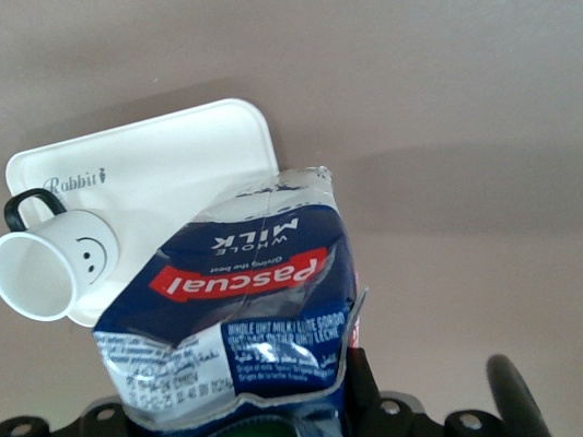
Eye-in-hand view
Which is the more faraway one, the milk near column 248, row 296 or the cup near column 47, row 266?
The cup.
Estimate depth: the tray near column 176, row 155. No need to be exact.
Approximately 422 millimetres.
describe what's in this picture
A blue and white Pascual whole milk package is upside down in view at the gripper, next to a white smiley mug with a black handle and a white tray marked Rabbit on a plain greyish-beige surface.
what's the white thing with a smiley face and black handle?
a mug
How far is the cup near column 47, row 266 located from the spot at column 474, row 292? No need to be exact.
Approximately 446 millimetres.
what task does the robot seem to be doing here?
moving or handling a bag of milk
